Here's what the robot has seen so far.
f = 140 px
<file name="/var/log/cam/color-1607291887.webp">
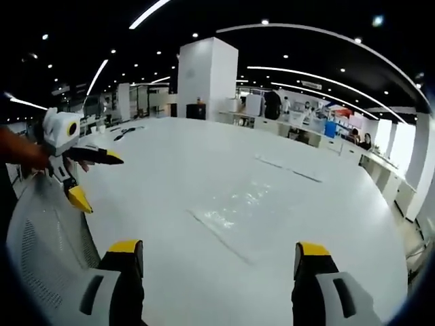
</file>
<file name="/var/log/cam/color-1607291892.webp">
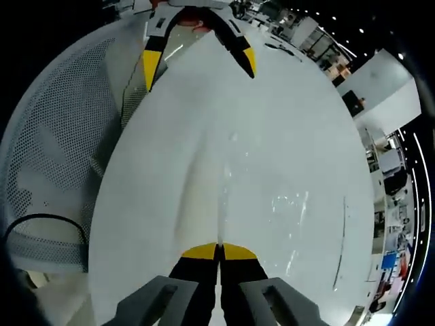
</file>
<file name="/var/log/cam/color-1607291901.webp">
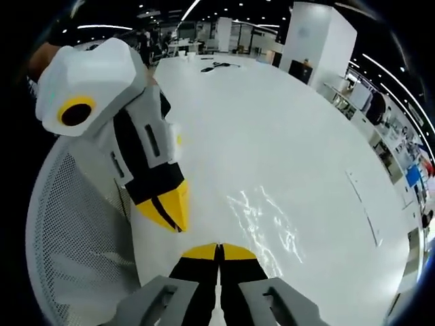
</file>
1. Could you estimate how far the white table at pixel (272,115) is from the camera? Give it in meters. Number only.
0.434
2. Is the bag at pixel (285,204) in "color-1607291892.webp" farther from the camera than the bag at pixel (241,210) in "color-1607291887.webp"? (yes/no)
no
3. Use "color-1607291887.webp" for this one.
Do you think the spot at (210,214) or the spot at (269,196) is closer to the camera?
spot at (210,214)
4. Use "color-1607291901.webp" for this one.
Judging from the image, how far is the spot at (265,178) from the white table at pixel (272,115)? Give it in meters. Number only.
0.272
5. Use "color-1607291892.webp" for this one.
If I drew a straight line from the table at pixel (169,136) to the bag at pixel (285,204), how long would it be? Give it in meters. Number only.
0.223
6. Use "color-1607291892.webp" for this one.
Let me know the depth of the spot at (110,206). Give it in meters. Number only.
0.144
